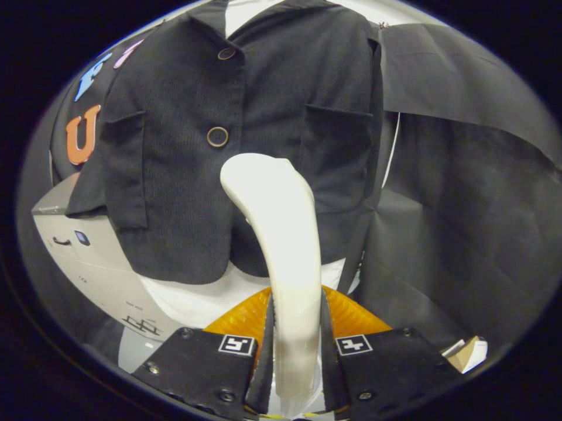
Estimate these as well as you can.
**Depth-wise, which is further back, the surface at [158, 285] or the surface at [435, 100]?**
surface at [435, 100]

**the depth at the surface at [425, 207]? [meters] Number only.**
0.584

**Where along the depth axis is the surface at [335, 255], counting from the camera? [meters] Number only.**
0.252

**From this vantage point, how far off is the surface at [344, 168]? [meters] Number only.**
0.204

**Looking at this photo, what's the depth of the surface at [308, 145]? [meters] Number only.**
0.189

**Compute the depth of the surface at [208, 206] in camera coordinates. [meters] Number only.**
0.191

